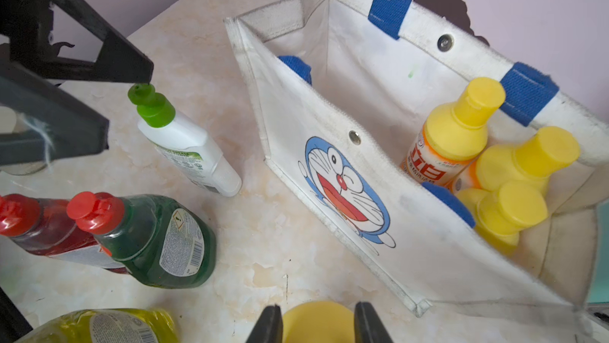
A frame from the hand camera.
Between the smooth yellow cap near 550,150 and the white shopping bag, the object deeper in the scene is the white shopping bag.
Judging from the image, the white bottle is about one hundred ninety-four millimetres long.
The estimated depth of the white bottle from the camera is two hundred eighty-seven millimetres.
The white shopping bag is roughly three hundred nine millimetres across.
